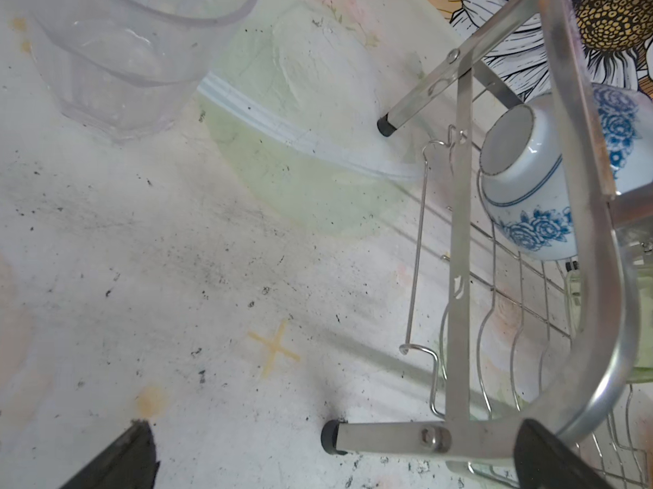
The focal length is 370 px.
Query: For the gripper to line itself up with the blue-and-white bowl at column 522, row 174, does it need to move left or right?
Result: Right.
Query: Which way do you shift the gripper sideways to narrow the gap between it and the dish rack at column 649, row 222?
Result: Right.
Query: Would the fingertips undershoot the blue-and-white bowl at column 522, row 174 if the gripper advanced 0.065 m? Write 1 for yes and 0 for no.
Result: 1
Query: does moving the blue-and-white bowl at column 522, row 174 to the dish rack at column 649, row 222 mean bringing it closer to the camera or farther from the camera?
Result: Closer.
